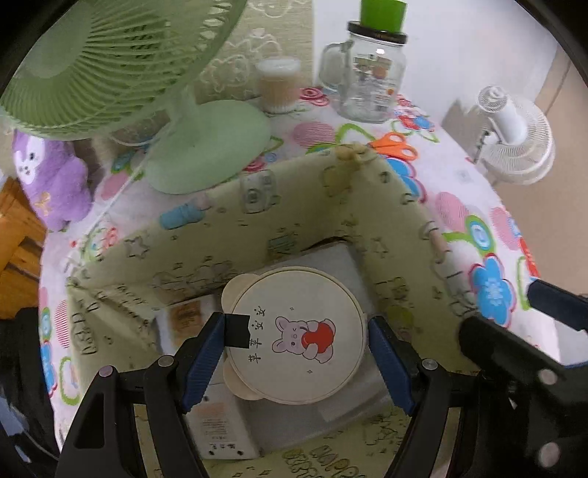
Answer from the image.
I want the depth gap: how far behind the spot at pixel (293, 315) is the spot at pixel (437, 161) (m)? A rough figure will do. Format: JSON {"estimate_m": 0.12}
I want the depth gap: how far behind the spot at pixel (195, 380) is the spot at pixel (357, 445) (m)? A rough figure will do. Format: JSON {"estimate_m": 0.02}
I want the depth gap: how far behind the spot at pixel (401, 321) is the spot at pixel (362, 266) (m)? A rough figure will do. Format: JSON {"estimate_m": 0.02}
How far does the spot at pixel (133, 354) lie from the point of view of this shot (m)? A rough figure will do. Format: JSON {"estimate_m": 0.11}
